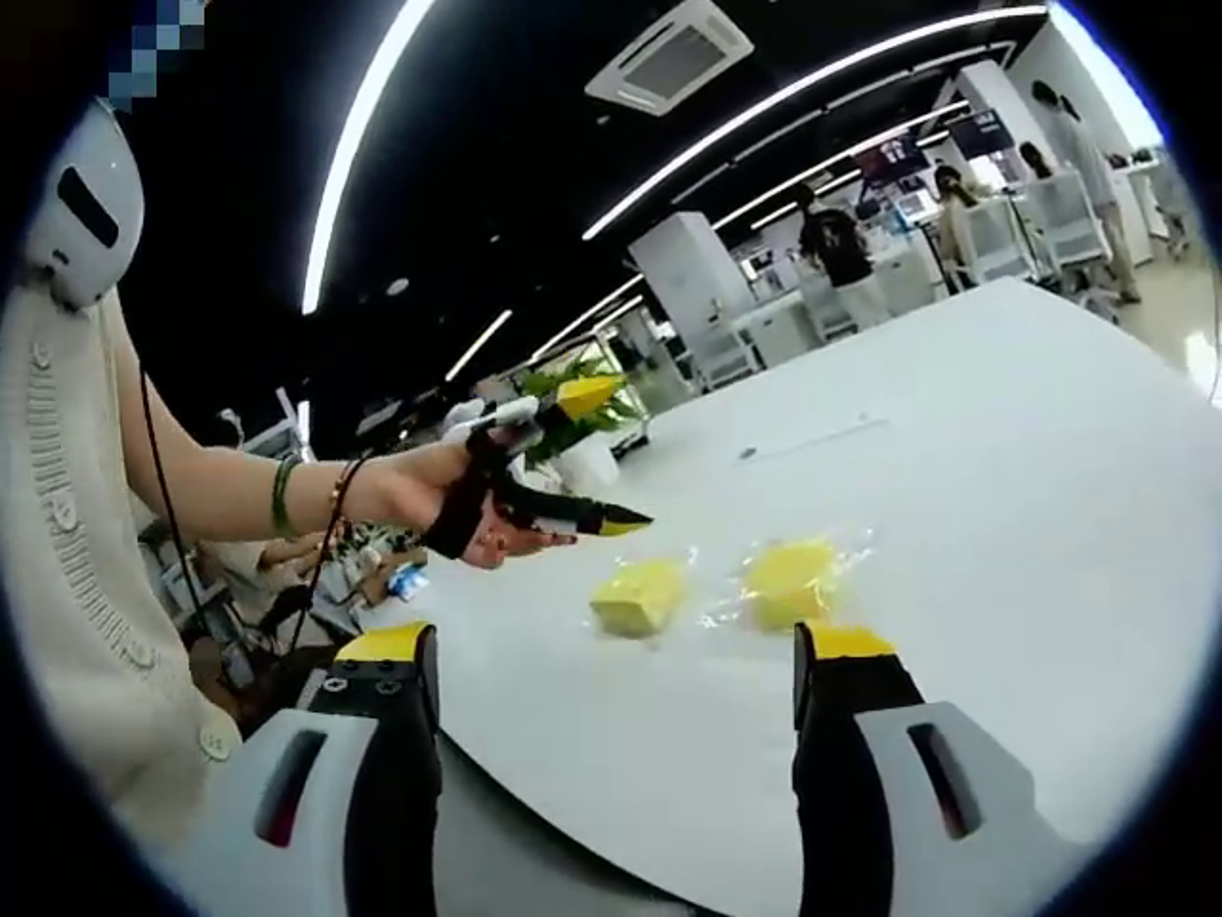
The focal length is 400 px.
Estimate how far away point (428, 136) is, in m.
1.734
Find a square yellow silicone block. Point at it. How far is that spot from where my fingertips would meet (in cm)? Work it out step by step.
Where the fingertips would meet: at (647, 615), depth ≈ 12.8 cm
Square yellow silicone block: at (634, 602), depth ≈ 37.9 cm
Ahead = object depth - fingertip depth = 37.9 - 12.8 = 25.1 cm
Right of the fingertips ≈ 0.9 cm
Down from the fingertips ≈ 9.5 cm
Straight-line distance = sqrt(ahead^2 + right^2 + down^2) = sqrt(25.1^2 + 0.9^2 + 9.5^2) = 26.9 cm
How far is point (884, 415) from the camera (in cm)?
48.1
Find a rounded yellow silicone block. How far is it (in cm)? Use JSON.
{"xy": [791, 577], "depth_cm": 28.4}
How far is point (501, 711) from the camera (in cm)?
36.8
